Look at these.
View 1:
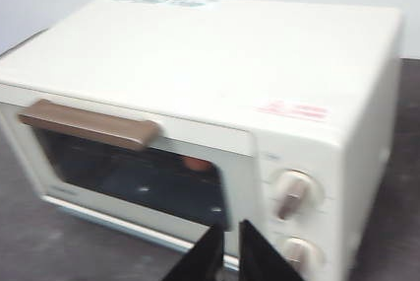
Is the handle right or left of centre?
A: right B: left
B: left
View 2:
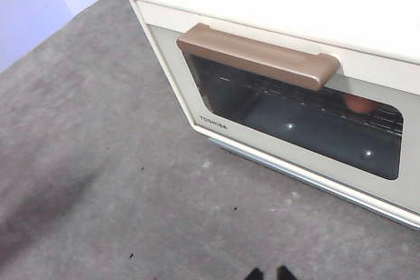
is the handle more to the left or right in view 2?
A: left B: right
B: right
